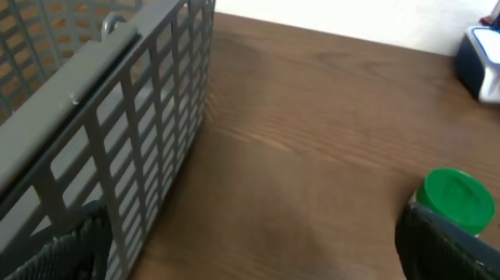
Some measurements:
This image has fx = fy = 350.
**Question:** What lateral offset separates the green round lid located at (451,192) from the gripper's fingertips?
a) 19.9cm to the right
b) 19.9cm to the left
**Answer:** a)

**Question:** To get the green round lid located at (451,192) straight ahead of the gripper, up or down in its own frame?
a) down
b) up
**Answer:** a)

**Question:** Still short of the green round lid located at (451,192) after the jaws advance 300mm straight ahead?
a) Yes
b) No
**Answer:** b)

